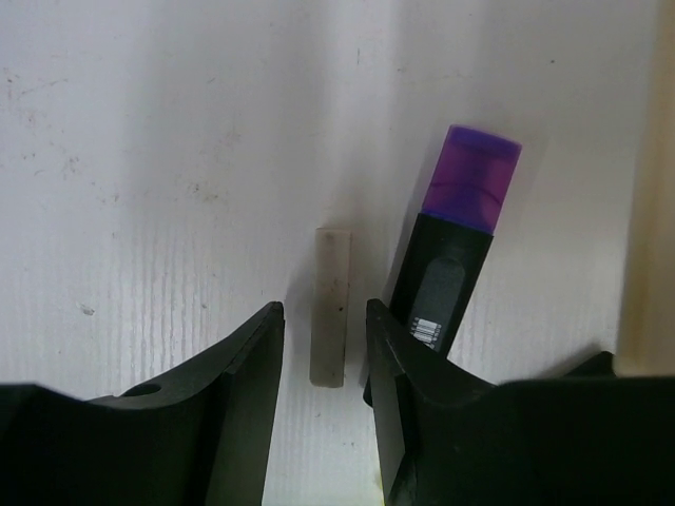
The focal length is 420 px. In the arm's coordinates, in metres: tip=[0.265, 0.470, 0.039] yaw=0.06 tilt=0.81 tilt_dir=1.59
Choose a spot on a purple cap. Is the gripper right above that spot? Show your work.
Purple cap: at (477, 160)
Spot straight below the gripper: (325, 309)
Offset right in the picture: about 0.051 m
Offset up in the picture: about 0.051 m
Picture right, in the arm's axes = (cos(yaw), sin(yaw)) = (cos(0.06), sin(0.06)) = (0.998, 0.060)
Picture up, in the arm's axes = (-sin(yaw), cos(yaw)) = (-0.060, 0.998)
Move = offset right * picture right + offset up * picture up = 0.051 * (0.998, 0.060) + 0.051 * (-0.060, 0.998) = (0.048, 0.054) m
Target = tip + move = (0.265, 0.470) + (0.048, 0.054) = (0.313, 0.524) m
Distance to move = sqrt(0.048^2 + 0.054^2) = 0.072 m
Lined up (within 0.02 m)? 0.072 >= 0.02, so no
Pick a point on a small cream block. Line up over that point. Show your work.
Small cream block: at (331, 242)
Spot straight below the gripper: (325, 309)
Offset right in the picture: about 0.002 m
Offset up in the picture: about 0.024 m
Picture right, in the arm's axes = (cos(yaw), sin(yaw)) = (cos(0.06), sin(0.06)) = (0.998, 0.060)
Picture up, in the arm's axes = (-sin(yaw), cos(yaw)) = (-0.060, 0.998)
Move = offset right * picture right + offset up * picture up = 0.002 * (0.998, 0.060) + 0.024 * (-0.060, 0.998) = (0.001, 0.024) m
Target = tip + move = (0.265, 0.470) + (0.001, 0.024) = (0.266, 0.494) m
Distance to move = sqrt(0.001^2 + 0.024^2) = 0.024 m
Lined up before the move (within 0.02 m)? 0.024 >= 0.02, so no
